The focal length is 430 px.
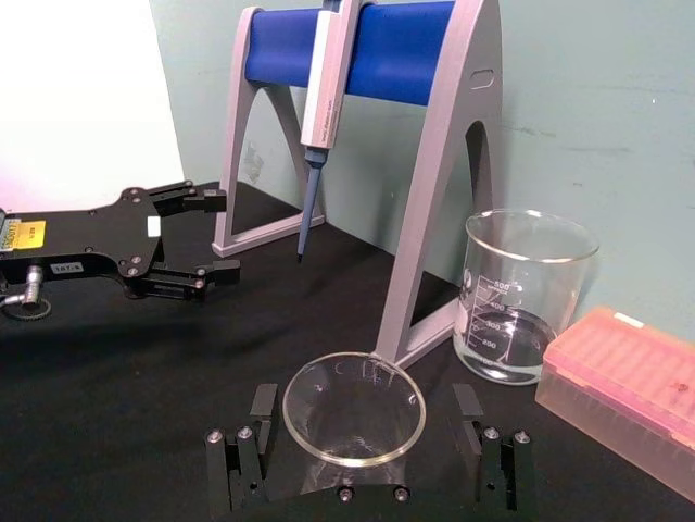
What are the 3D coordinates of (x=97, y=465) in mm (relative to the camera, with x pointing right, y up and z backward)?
(-162, -134, -278)

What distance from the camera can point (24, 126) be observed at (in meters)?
0.807

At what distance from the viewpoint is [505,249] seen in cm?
37.0

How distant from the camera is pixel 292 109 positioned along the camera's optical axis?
520 millimetres

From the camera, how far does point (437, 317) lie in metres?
0.399

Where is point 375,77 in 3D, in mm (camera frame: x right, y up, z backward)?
(24, 143, -333)

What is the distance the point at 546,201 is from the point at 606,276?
3.08 inches

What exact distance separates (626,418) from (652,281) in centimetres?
11.4

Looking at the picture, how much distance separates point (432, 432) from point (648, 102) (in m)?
0.273

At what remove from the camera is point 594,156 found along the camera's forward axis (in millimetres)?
327

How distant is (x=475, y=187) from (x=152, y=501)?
1.072 ft

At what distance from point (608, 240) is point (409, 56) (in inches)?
8.38

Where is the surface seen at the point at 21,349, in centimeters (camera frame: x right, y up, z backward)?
(-29.1, -8.0, -38.1)

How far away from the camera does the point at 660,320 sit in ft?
1.077

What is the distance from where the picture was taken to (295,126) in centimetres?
53.6

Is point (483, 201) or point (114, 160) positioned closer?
point (483, 201)

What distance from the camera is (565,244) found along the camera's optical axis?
1.083 feet

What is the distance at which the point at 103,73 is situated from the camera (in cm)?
85.4

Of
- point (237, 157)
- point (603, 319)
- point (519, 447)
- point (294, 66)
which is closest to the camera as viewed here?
point (519, 447)

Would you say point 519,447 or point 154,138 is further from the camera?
point 154,138

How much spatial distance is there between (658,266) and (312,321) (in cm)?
29.0

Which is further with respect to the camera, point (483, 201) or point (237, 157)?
point (237, 157)

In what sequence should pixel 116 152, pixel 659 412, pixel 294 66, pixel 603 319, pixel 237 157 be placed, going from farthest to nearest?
pixel 116 152, pixel 237 157, pixel 294 66, pixel 603 319, pixel 659 412
